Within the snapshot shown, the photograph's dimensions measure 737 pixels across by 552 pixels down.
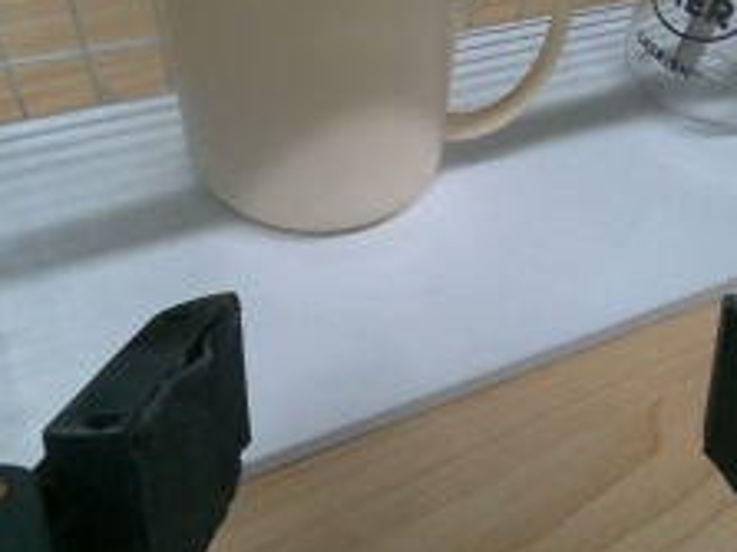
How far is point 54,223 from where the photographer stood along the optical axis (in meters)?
0.230

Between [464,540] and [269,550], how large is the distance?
0.166ft

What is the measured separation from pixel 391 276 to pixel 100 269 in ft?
0.286

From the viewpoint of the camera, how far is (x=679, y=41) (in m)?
0.253

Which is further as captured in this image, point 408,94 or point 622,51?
point 622,51

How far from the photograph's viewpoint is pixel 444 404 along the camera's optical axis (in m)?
0.208

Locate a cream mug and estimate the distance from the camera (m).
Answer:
(318, 54), 0.180 m

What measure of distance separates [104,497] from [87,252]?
0.167 m

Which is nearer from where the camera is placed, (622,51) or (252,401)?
(252,401)

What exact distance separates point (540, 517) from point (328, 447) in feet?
0.200

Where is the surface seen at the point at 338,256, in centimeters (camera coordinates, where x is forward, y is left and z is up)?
(22.6, 0.9, 0.6)

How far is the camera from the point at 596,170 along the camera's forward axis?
25.7 centimetres

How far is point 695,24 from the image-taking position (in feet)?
0.805

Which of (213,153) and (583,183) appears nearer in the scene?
(213,153)

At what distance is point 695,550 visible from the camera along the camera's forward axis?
18.6 centimetres

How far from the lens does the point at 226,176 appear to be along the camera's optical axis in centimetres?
21.9

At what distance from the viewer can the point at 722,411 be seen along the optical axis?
9.6cm

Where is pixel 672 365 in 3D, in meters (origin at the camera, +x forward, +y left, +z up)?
(0.224, -0.098, -0.029)

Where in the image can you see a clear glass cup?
[735, 18]
